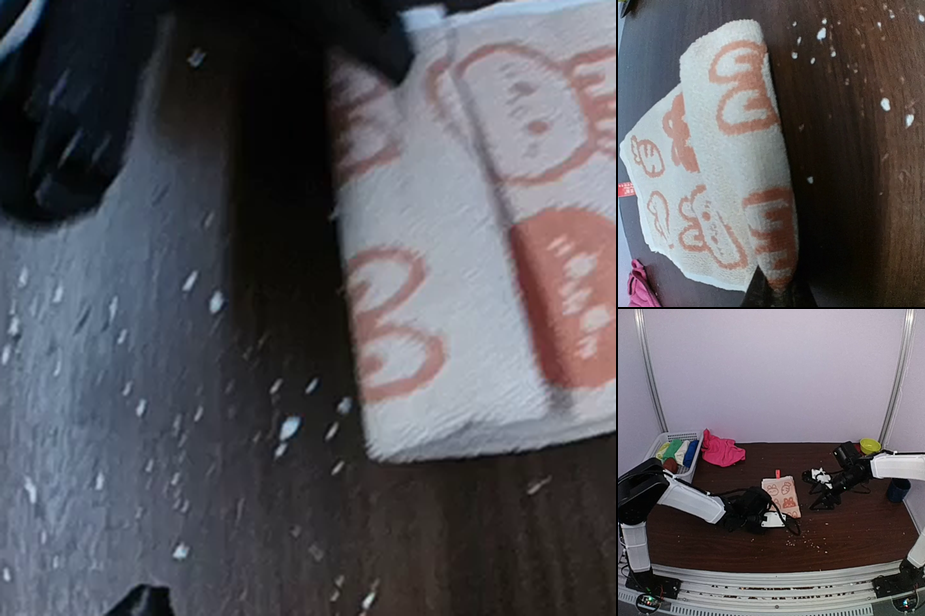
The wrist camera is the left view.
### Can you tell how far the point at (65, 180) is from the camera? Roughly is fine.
About 11cm.

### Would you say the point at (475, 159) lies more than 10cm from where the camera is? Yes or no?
Yes.

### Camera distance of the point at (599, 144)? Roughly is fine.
About 19cm.

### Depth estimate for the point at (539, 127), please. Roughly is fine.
About 19cm.

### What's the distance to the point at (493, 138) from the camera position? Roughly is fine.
About 19cm.

